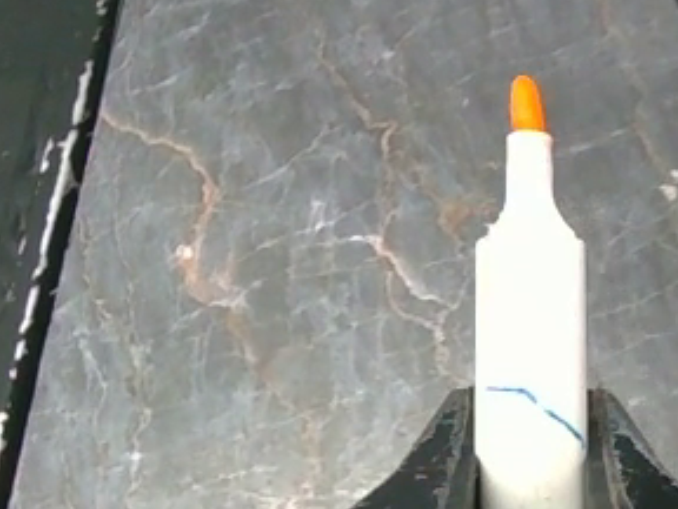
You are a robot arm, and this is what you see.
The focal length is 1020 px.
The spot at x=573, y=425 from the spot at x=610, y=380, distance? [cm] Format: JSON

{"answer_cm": 19.9}

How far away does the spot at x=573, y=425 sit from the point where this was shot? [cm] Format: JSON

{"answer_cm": 11.1}

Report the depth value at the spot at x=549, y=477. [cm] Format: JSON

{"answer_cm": 10.8}

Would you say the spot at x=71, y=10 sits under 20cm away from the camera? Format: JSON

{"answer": false}

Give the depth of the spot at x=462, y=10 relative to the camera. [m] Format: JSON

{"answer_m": 0.392}

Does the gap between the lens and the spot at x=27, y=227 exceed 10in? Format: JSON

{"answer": true}

